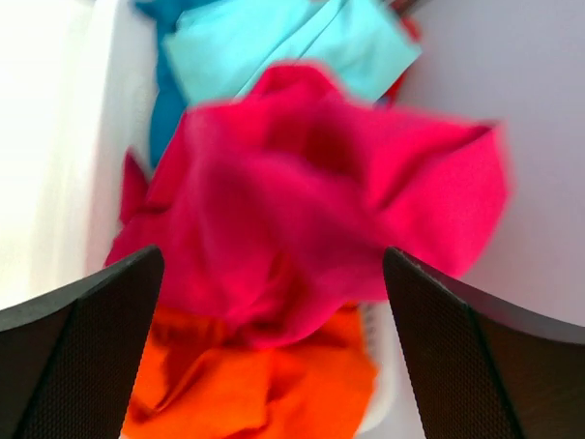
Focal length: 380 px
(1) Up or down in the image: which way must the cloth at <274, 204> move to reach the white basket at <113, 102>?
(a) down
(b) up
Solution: b
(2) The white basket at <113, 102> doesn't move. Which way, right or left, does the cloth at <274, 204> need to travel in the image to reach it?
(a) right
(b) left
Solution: b
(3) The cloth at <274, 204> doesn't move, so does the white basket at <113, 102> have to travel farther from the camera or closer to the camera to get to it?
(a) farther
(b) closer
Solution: b
